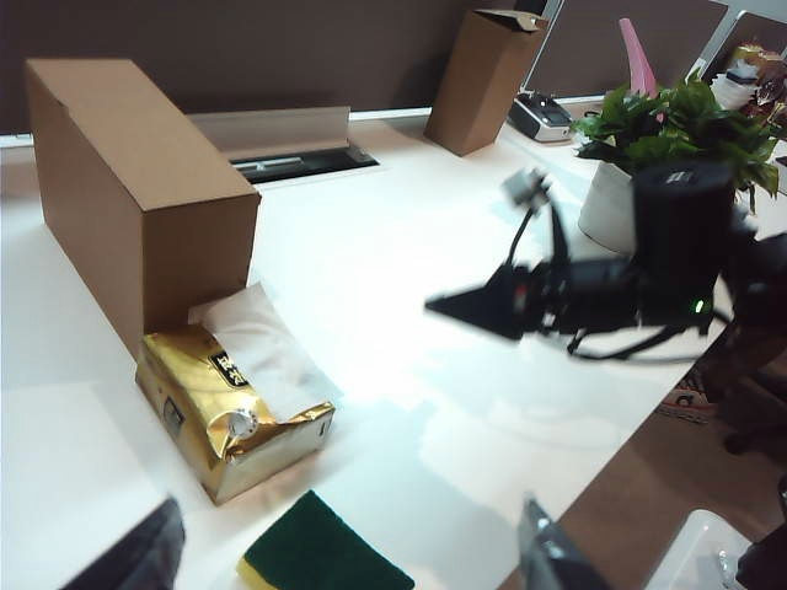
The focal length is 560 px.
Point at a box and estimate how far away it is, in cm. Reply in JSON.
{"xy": [151, 215], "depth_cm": 38.4}
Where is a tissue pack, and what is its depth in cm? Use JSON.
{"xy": [219, 423], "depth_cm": 40.5}
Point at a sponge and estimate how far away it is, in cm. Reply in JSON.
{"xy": [308, 552], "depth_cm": 38.5}
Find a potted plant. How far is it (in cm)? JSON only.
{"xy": [637, 132], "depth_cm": 87.2}
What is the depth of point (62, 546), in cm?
36.6
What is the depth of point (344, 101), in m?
0.985
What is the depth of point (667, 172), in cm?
38.2
